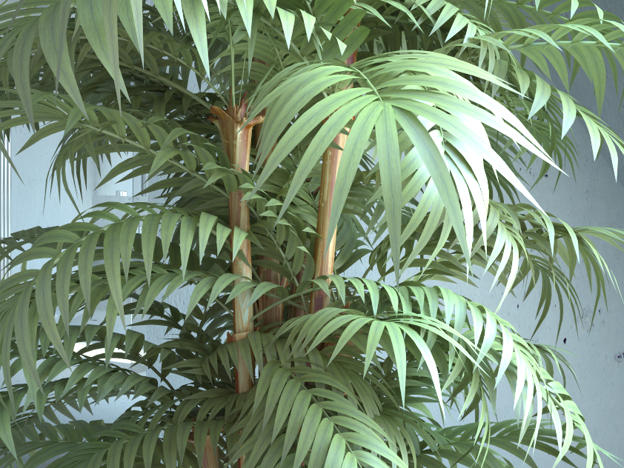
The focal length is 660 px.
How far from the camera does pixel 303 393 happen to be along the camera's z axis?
2.11ft

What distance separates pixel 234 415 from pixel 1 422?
0.23 meters

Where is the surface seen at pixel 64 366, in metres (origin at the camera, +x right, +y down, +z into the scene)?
(-0.26, 0.14, 0.69)

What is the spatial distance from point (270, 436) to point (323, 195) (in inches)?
10.7

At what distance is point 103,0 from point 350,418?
43 centimetres

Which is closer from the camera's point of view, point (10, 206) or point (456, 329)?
point (456, 329)

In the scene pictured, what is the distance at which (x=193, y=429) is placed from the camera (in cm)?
86

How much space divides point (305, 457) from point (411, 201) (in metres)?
0.49

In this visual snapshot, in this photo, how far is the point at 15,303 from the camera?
0.60m

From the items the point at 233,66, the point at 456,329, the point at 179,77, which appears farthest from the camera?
the point at 179,77

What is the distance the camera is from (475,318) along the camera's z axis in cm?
63

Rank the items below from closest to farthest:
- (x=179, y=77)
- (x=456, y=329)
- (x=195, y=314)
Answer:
(x=456, y=329) → (x=195, y=314) → (x=179, y=77)

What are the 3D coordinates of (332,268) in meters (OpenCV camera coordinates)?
(0.02, 0.04, 0.76)

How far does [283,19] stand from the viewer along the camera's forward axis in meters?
0.54

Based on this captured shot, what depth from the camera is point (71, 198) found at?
2.32 ft

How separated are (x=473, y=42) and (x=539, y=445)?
457 mm

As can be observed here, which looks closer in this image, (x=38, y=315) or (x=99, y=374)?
(x=38, y=315)

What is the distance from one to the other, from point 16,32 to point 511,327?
1.68 ft

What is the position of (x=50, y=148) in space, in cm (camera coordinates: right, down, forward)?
(-73, -24, 184)

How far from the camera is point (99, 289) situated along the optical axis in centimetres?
69

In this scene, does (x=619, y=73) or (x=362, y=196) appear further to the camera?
(x=619, y=73)

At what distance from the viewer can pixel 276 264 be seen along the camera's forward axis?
0.79 metres

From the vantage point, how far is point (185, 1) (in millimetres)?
478
